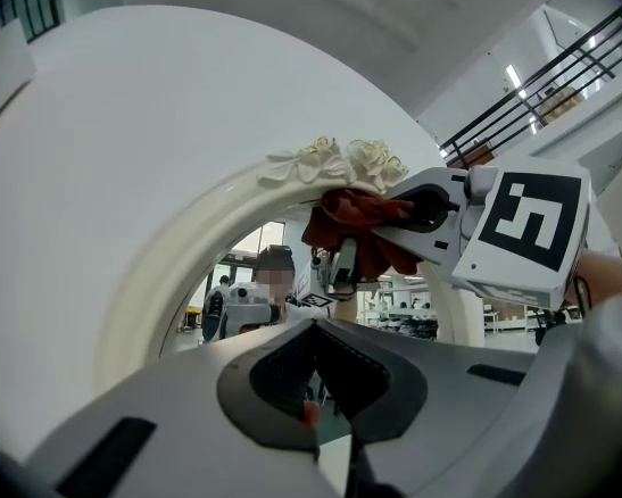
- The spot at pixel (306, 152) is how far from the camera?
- 16.3 cm.
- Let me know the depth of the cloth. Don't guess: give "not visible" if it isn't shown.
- 16.2 cm.
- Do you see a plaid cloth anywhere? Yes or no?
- No.
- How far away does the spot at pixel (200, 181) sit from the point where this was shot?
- 13.1 cm.
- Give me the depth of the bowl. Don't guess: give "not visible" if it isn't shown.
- not visible
